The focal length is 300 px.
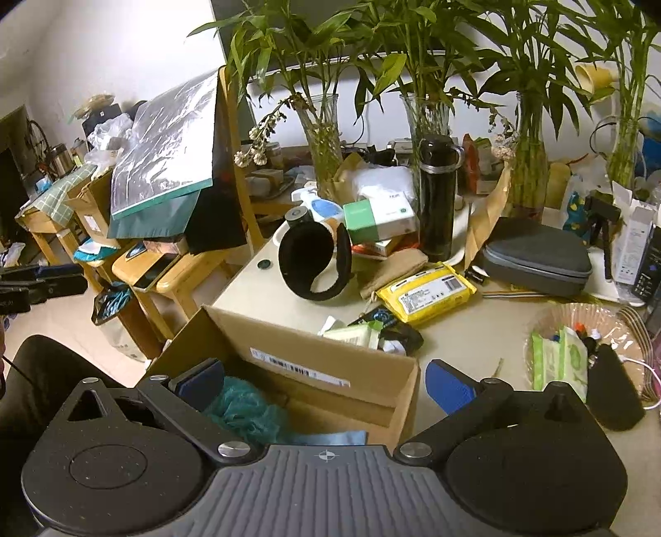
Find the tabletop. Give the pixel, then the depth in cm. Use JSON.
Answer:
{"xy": [265, 293], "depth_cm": 60.7}

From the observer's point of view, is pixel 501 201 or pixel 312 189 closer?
pixel 501 201

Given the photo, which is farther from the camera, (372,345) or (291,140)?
(291,140)

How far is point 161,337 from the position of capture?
1144 mm

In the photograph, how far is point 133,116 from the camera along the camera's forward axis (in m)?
0.93

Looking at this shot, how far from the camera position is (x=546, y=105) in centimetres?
46.9

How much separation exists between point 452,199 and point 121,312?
1.10 meters

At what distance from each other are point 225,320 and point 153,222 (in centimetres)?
63.8

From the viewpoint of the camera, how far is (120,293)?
100.9 centimetres

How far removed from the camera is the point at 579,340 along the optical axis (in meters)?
0.34

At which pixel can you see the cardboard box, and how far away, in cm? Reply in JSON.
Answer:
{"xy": [331, 372], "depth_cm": 30.6}

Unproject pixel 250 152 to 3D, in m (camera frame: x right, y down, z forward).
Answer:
(-0.140, -0.250, 0.524)

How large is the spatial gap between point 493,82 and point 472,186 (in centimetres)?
46.1

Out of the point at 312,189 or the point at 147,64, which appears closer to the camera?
the point at 312,189

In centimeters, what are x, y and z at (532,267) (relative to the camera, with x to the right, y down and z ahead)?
(33.3, -3.1, 42.1)

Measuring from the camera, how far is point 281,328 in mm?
304

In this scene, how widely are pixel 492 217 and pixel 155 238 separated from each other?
2.892 feet

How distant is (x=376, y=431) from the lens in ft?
1.17

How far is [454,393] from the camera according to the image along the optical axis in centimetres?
9.8
